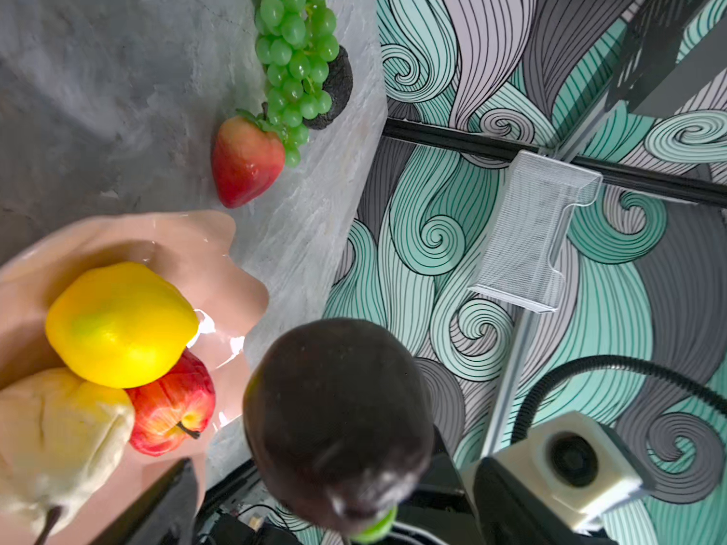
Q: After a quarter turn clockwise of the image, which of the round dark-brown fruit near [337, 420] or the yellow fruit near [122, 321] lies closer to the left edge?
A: The round dark-brown fruit
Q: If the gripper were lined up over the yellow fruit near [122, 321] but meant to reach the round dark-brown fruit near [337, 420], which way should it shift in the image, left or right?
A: Right
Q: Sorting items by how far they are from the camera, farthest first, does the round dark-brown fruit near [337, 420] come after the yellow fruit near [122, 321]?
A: Yes
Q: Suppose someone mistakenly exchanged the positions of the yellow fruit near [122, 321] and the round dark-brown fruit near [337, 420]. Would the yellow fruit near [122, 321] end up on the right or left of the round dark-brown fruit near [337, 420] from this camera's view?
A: Right
